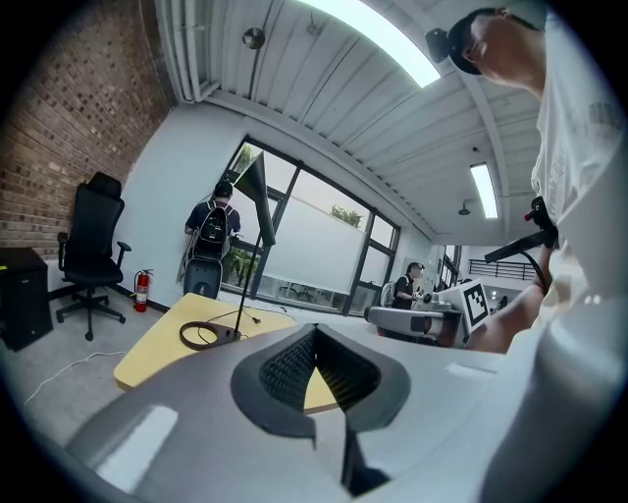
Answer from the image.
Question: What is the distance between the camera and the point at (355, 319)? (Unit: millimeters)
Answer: 2561 millimeters

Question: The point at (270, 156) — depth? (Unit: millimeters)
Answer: 2007 millimeters

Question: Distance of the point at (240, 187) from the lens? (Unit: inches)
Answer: 15.6 inches

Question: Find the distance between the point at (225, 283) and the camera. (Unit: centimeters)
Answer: 185.6 centimeters

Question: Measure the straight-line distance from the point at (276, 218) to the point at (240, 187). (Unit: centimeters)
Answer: 169.2 centimeters

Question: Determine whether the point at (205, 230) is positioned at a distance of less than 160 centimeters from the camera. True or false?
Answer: True

